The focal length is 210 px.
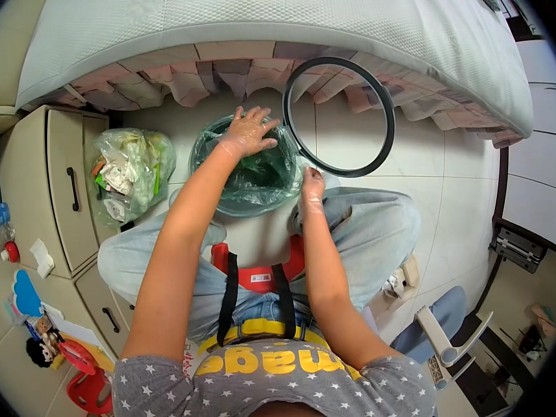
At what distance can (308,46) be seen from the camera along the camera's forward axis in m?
0.313

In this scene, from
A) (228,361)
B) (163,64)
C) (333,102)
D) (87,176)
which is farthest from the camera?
(333,102)

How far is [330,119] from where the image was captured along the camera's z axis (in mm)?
761

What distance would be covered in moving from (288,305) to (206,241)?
1.282 feet

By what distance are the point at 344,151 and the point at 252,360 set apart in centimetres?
77.1

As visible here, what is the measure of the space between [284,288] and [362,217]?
24.9cm

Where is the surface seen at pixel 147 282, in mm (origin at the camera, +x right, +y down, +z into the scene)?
(-165, 96, 223)

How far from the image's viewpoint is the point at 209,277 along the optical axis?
48.9 centimetres

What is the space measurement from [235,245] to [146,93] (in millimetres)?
657

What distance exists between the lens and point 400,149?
2.885ft

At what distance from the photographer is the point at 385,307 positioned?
3.231 ft

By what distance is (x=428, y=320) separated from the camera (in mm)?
473

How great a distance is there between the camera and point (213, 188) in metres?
0.345

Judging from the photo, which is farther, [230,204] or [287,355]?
[230,204]

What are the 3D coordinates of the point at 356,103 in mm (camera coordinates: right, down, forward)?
(305, -394, 704)

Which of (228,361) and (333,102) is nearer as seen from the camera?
(228,361)

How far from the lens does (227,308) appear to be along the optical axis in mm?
445

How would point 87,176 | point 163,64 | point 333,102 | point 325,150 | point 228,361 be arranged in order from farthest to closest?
point 325,150, point 333,102, point 87,176, point 163,64, point 228,361

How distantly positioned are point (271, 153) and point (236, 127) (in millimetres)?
145

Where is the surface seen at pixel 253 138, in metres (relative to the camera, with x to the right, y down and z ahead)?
(-0.052, -0.150, 0.439)

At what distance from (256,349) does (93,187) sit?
0.685 metres

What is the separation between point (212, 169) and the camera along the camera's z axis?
1.164ft
